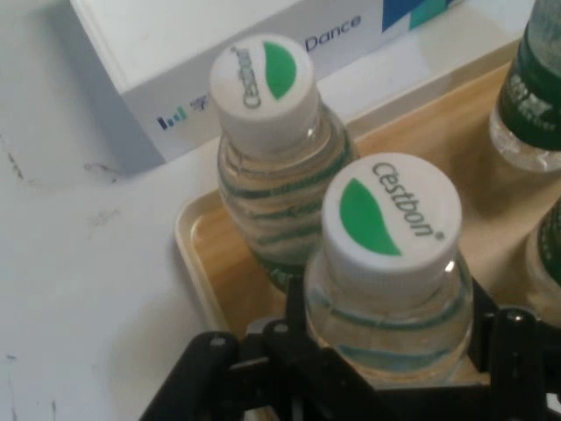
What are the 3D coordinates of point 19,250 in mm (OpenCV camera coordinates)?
(-177, 27, 362)

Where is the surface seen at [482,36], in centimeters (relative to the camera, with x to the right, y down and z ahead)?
(14.6, -12.6, 38.8)

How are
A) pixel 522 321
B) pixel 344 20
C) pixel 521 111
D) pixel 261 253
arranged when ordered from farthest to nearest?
pixel 344 20 > pixel 521 111 > pixel 261 253 > pixel 522 321

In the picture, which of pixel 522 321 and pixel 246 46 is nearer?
pixel 522 321

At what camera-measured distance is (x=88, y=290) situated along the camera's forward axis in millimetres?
344

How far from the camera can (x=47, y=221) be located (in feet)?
1.212

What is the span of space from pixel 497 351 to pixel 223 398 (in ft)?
0.204

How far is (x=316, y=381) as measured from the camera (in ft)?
0.341

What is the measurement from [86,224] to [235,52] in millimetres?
243

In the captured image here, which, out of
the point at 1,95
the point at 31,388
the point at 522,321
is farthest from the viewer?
the point at 1,95

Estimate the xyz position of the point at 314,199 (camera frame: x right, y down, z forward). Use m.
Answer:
(0.012, -0.004, 0.185)

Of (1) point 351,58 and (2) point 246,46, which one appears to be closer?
(2) point 246,46

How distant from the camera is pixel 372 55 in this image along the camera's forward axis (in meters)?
0.395

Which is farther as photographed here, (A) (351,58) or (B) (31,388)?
(A) (351,58)

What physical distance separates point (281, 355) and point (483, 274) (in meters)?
0.226

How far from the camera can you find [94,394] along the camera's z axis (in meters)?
0.315

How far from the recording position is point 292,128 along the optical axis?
0.156 m

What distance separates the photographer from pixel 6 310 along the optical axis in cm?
34.5

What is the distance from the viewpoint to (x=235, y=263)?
0.336 m

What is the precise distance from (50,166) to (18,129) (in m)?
0.047

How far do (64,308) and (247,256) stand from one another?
0.121 metres

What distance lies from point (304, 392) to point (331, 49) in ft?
1.014

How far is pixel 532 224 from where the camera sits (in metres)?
0.321
